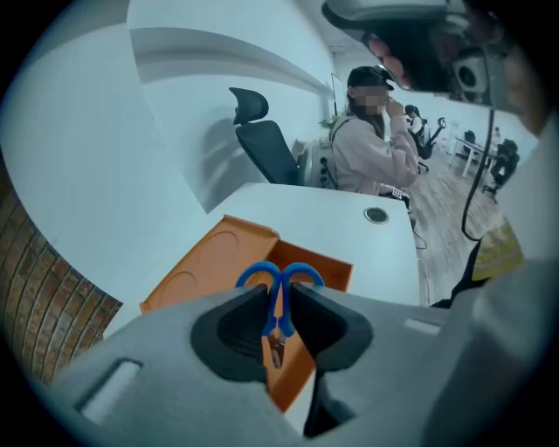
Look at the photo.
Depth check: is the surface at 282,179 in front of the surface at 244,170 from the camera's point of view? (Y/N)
Y

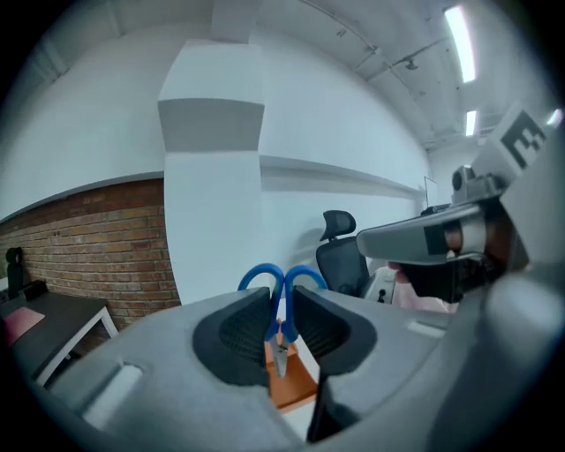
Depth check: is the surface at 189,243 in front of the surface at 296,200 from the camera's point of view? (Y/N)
Y

